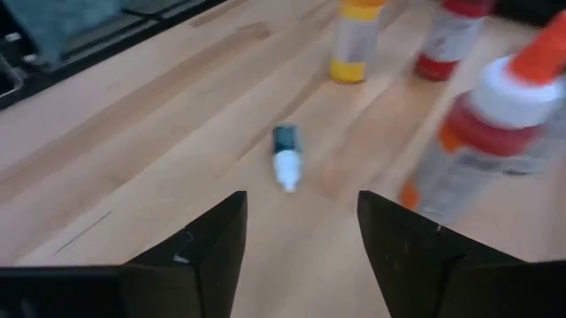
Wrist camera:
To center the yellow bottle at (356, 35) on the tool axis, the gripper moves 5 centimetres to the right and 7 centimetres up.
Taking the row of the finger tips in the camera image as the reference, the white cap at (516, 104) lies above it.
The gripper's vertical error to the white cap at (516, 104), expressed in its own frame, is 4 centimetres up.
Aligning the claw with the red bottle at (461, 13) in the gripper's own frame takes 12 centimetres to the right and 8 centimetres up.
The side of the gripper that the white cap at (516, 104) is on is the right.
